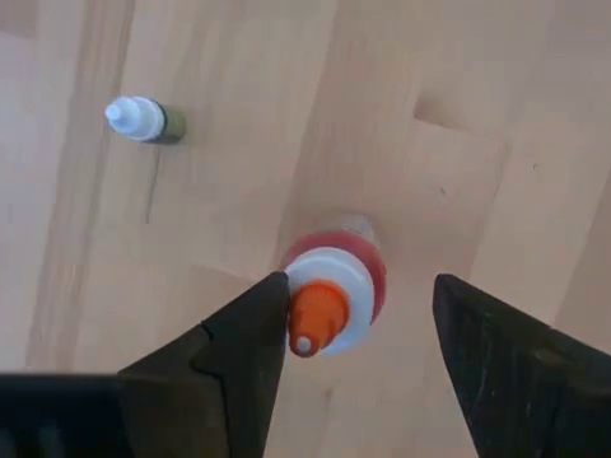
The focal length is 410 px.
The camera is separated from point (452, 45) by 7 inches.
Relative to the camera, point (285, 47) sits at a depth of 8 inches.
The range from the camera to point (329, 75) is 8 inches.
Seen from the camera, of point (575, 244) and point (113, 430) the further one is point (575, 244).
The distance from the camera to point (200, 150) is 8 inches.
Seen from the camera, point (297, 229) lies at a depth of 8 inches.
